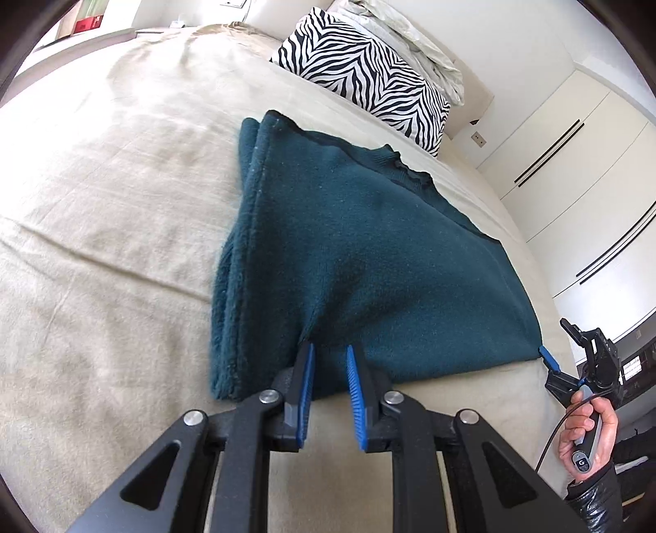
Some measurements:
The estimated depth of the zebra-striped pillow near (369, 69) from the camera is 560 mm.
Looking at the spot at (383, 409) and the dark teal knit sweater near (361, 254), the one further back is the dark teal knit sweater near (361, 254).
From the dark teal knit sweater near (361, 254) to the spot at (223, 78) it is 363 mm.
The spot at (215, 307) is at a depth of 114 mm.
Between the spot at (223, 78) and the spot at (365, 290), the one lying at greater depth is the spot at (223, 78).
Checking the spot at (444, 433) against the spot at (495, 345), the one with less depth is the spot at (444, 433).
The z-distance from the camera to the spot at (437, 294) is 210 mm.
